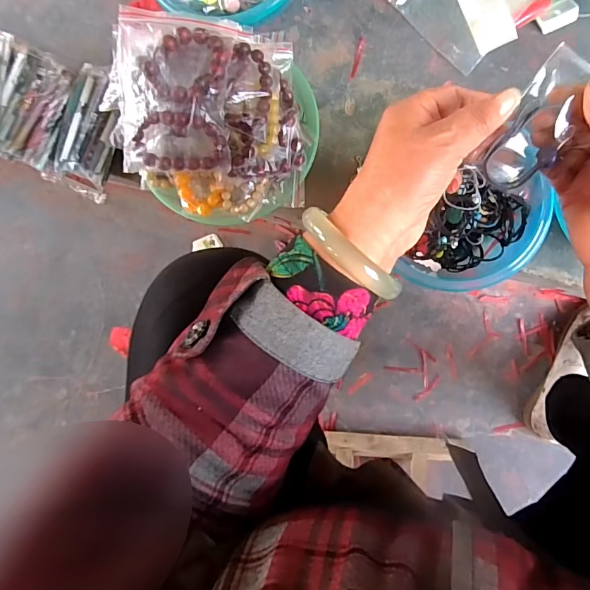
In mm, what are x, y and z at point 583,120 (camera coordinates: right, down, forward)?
(177, -106, 221)

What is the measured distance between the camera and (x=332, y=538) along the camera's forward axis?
245 mm

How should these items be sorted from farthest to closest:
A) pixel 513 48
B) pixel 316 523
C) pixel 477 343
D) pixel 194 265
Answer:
pixel 477 343 → pixel 513 48 → pixel 194 265 → pixel 316 523

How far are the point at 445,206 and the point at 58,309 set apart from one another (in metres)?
0.747

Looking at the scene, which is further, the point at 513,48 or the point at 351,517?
the point at 513,48

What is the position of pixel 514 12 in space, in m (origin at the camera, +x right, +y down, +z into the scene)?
(0.290, -0.373, 0.469)

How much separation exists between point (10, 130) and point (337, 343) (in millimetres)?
624

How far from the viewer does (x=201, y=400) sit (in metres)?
0.259

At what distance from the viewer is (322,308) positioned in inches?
9.51

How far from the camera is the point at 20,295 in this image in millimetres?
931

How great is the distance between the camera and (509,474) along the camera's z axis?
2.372 feet

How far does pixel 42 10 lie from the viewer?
67.3cm

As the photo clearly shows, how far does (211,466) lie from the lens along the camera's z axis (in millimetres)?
265

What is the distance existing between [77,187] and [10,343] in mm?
319

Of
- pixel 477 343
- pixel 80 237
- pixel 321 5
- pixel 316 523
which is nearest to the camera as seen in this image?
pixel 316 523

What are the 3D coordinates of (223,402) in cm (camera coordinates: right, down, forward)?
(-3.4, 5.5, 25.9)

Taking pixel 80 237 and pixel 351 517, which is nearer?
pixel 351 517

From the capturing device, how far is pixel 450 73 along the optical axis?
1.725 feet

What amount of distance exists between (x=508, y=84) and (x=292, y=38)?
315 mm

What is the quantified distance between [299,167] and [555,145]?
32.4 centimetres

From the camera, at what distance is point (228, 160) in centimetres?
46.4

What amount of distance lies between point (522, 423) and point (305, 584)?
0.620 m
